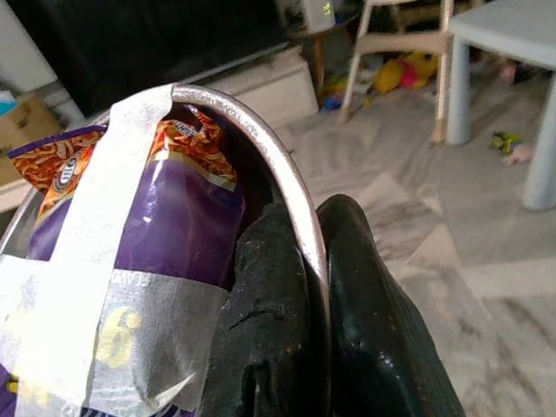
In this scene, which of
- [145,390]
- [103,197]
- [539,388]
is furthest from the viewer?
[539,388]

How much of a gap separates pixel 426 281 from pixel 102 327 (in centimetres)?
98.3

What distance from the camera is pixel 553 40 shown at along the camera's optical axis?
32.70 inches

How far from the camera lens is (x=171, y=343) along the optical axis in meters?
0.090

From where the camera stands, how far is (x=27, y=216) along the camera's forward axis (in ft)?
0.560

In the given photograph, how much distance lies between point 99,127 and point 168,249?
0.201 ft

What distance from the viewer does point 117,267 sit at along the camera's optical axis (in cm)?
9.6

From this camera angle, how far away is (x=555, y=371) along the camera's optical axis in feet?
2.410

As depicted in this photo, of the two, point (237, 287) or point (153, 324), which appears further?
point (153, 324)

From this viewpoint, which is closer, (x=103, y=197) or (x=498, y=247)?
(x=103, y=197)

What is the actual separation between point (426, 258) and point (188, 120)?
1.012 m

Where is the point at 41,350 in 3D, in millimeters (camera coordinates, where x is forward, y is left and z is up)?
(99, 63, -38)

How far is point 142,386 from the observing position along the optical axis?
0.282 ft

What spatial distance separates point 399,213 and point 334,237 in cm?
116.4

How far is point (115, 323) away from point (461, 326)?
3.031 feet

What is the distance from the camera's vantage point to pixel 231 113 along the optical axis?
0.351ft

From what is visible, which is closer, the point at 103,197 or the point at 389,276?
the point at 389,276

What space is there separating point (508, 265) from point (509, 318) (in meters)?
0.149

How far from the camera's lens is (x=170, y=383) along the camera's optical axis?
89mm

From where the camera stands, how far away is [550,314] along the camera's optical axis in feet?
2.663

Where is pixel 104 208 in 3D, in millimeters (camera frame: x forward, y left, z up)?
(105, 50, 0)

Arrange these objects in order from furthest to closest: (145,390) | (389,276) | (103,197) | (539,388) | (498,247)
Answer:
(498,247) > (539,388) > (103,197) > (145,390) > (389,276)

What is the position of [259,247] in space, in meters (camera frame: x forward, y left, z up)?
(0.075, 0.004, -0.008)
